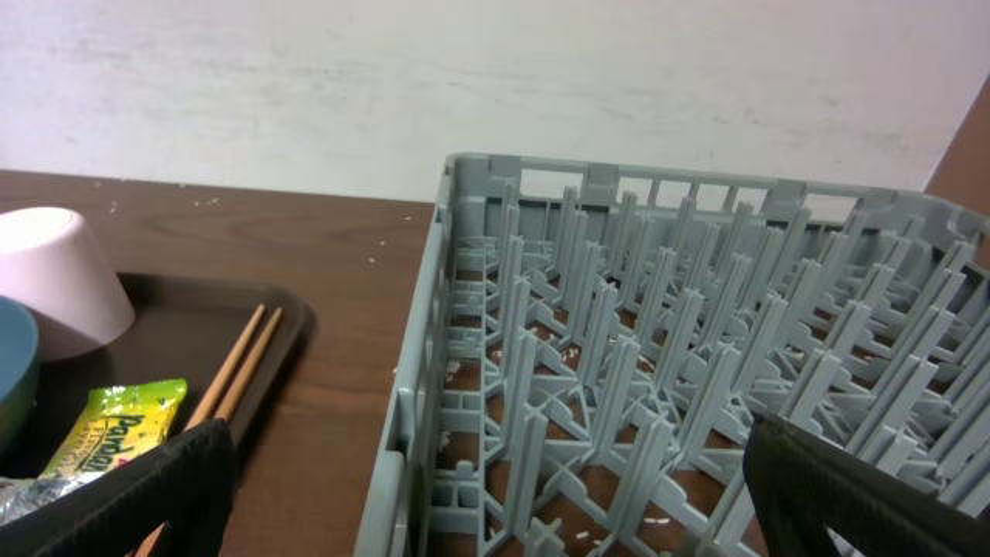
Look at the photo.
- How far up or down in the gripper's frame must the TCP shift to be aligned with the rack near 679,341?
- The gripper should go 0.105 m down.
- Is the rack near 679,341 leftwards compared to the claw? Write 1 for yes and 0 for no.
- 0
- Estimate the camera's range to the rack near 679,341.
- Estimated at 0.331 m.
